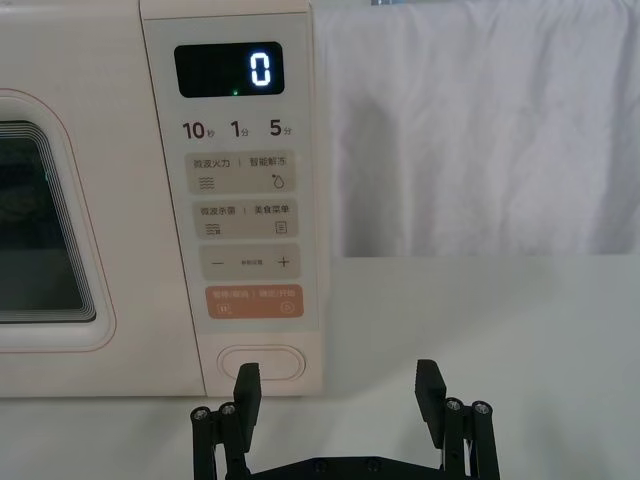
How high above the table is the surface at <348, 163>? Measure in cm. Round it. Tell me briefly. Its height is 10 cm.
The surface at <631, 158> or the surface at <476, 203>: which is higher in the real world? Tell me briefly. It's the surface at <631, 158>.
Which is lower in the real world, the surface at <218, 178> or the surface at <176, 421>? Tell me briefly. The surface at <176, 421> is lower.
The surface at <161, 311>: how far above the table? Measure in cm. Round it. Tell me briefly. It's 8 cm up.
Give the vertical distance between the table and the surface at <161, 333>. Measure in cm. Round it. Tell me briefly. Its height is 7 cm.
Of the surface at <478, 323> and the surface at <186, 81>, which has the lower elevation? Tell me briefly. It's the surface at <478, 323>.
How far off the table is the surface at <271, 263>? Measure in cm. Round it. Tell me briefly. Its height is 11 cm.
